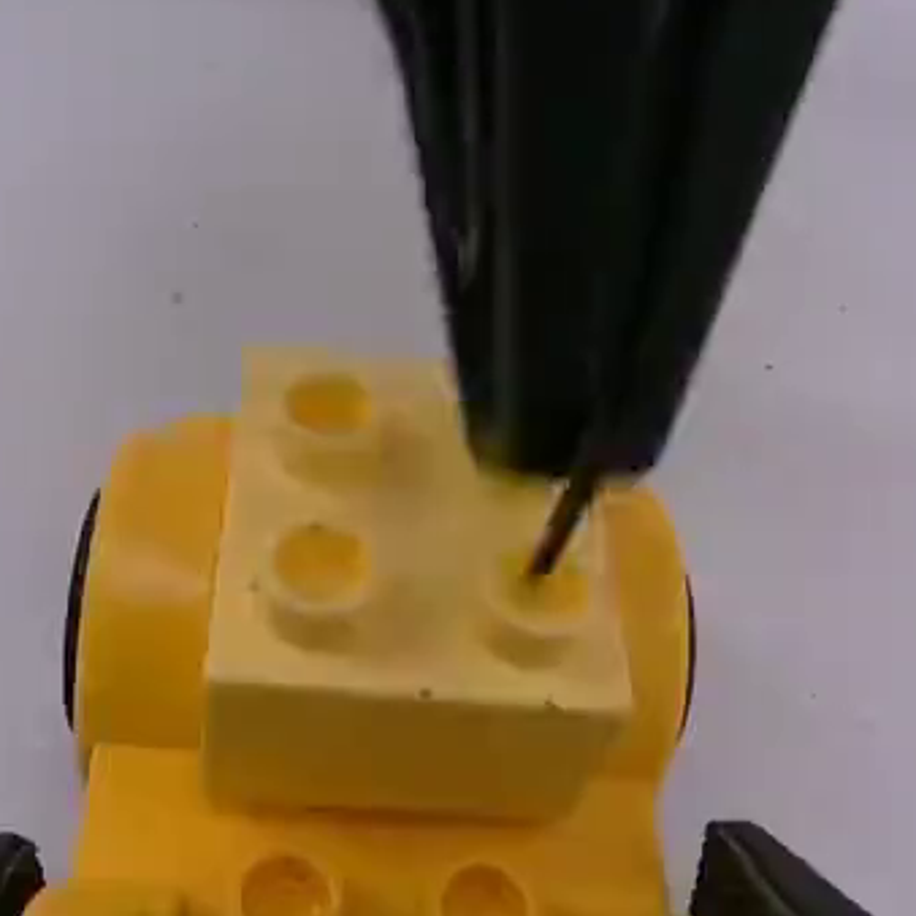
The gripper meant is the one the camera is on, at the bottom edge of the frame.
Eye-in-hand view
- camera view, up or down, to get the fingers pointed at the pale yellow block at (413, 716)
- Up
